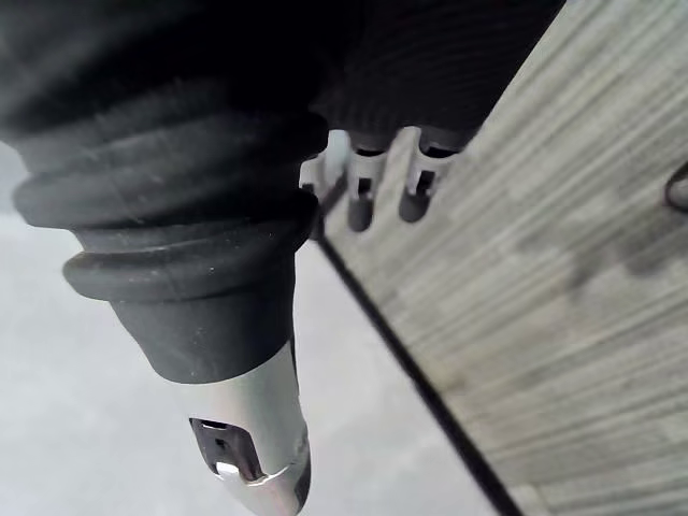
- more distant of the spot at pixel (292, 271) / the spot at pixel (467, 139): the spot at pixel (467, 139)
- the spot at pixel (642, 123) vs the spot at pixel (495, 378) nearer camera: the spot at pixel (642, 123)
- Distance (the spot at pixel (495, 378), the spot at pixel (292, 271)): 0.682 m
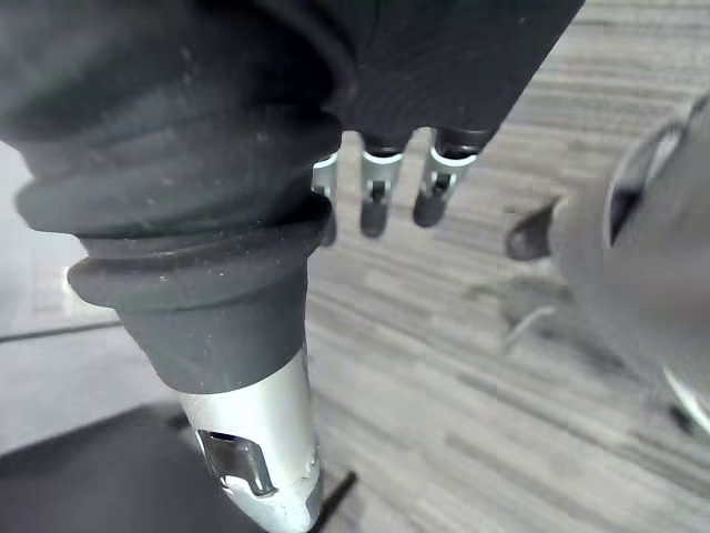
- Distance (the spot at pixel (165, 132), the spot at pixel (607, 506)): 0.767 m
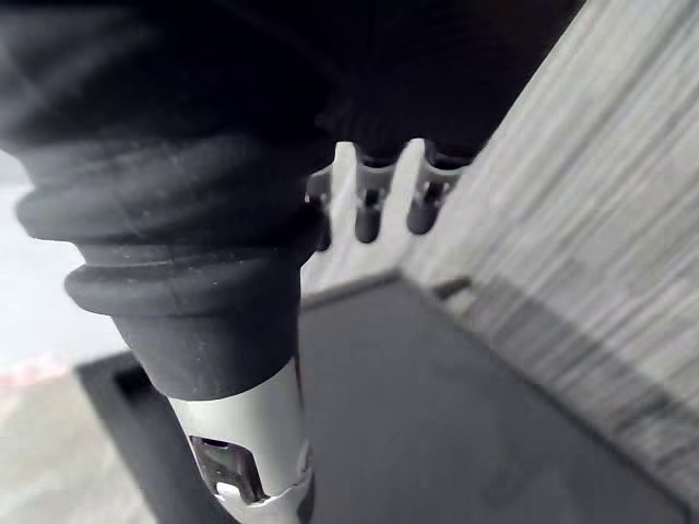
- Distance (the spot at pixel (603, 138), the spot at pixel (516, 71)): 0.584 m
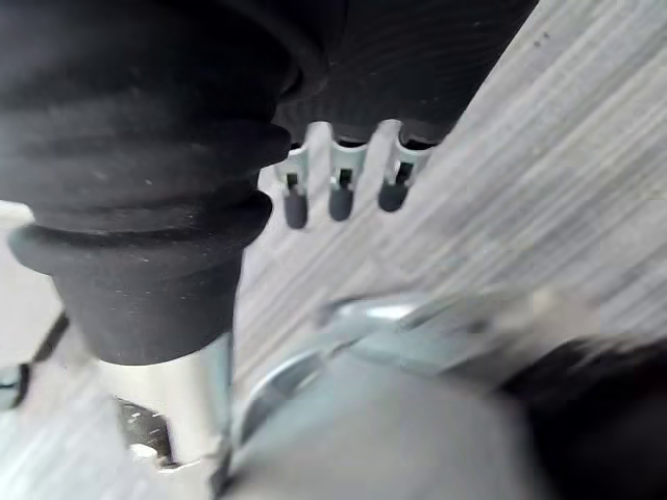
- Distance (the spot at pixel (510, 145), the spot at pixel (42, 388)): 1.532 m
